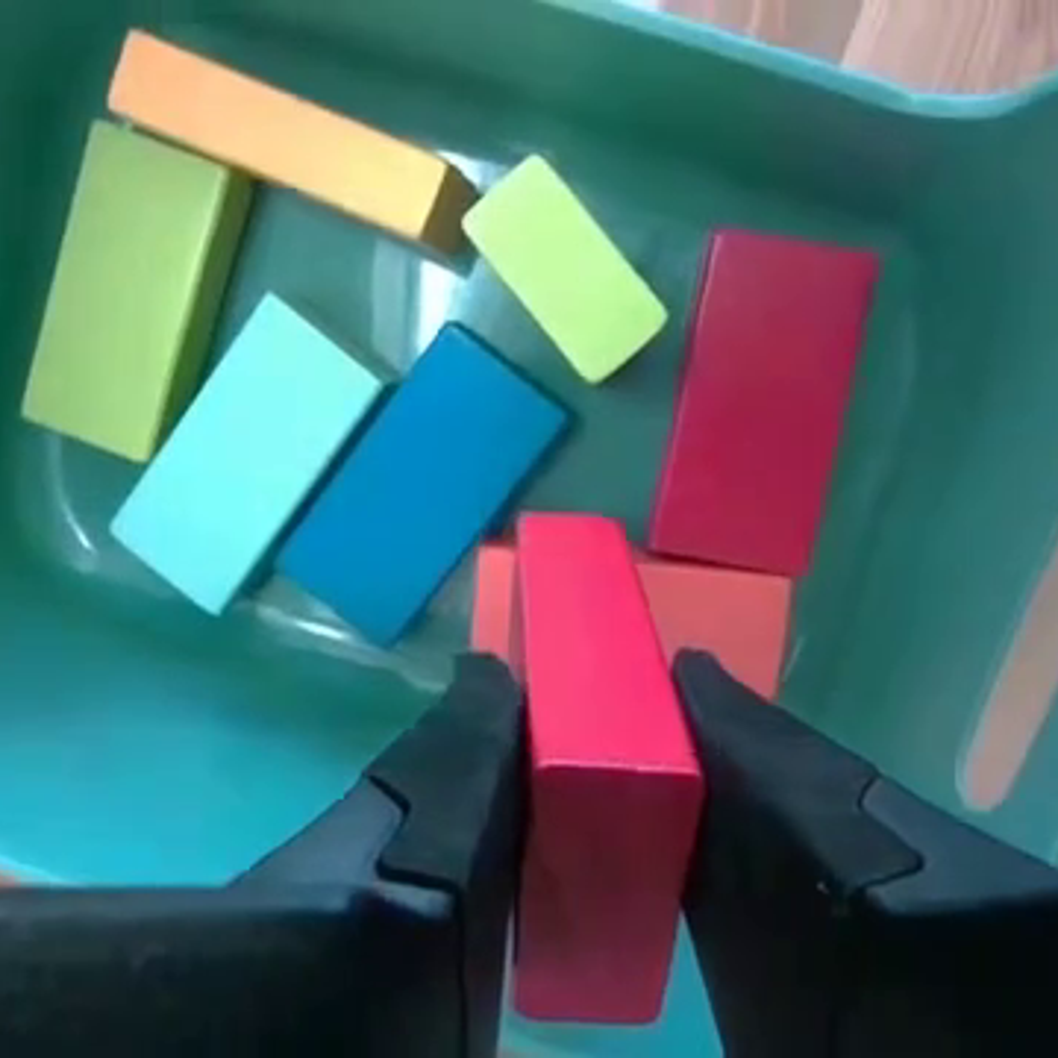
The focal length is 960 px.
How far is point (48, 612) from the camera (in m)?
0.202
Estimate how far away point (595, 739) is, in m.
0.084
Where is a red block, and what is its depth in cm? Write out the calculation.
Pixel: (595, 756)
Edge pixels: (531, 770), (701, 768)
Span in pixels = sqrt((701 - 531)^2 + (770 - 768)^2) = 170 px
True span ≈ 1.4 cm
Distance from the camera = focal length * true span / span in pixels = 960 * 1.4 / 170 = 7.9 cm
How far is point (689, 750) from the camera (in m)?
0.084
